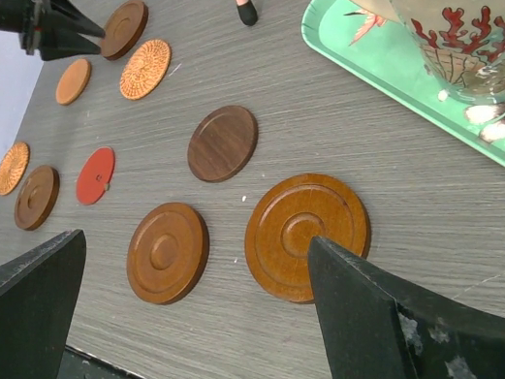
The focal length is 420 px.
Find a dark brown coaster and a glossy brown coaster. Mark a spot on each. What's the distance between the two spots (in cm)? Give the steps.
Dark brown coaster: pixel (225, 136), depth ≈ 44.9 cm
Glossy brown coaster: pixel (311, 206), depth ≈ 35.2 cm
Gap across the image ≈ 10.0 cm
Depth gap = 44.9 - 35.2 = 9.7 cm
Distance = √(gap across the image² + depth gap²) = √(10.0² + 9.7²) = 13.9 cm
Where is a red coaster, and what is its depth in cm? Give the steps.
Position in the image: (97, 170)
Edge pixels: (82, 203), (110, 148)
Apparent span = √((110 - 82)² + (203 - 148)²) = 62 px
Actual span ≈ 8.7 cm
Distance from the camera = focal length × actual span / apparent span = 420 × 8.7 / 62 = 58.9 cm
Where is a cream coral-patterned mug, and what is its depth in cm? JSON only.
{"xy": [482, 12], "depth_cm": 21.2}
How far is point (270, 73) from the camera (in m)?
0.448
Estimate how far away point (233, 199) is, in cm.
42.1
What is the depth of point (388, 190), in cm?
32.4
